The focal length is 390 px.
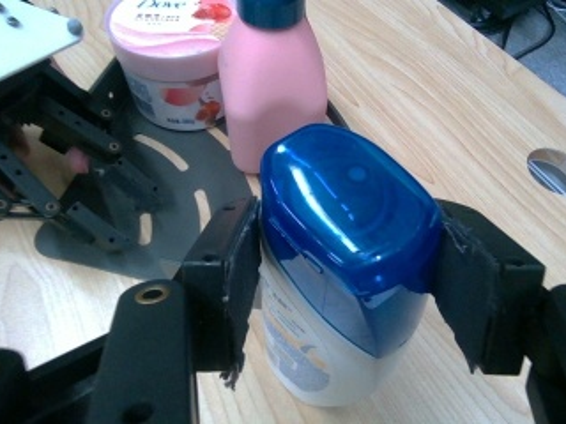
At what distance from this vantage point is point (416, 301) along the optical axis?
0.309ft

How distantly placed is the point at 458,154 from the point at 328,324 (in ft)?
0.862

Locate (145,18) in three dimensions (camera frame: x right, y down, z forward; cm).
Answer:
(-9.6, -13.7, 27.5)

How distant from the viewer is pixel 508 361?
0.243ft

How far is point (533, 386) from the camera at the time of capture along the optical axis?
68 mm

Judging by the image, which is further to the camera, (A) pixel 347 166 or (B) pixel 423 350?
(B) pixel 423 350

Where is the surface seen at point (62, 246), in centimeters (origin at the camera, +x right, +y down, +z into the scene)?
(-14.2, 2.2, 25.7)

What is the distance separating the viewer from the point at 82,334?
0.750 ft

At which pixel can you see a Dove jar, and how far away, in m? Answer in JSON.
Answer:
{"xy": [170, 45], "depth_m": 0.261}

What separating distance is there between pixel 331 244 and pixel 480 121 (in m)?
0.312

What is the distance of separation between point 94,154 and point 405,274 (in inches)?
8.90

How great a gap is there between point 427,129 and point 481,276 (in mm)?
278

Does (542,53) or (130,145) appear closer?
(130,145)

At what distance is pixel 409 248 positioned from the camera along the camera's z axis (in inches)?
3.30

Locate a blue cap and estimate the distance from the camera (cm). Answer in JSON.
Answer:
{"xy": [347, 221], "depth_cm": 8.5}

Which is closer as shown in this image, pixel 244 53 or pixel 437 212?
pixel 437 212

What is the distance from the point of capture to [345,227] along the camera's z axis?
8.4 centimetres

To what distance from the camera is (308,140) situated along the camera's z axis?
98 millimetres

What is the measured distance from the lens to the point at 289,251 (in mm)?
93
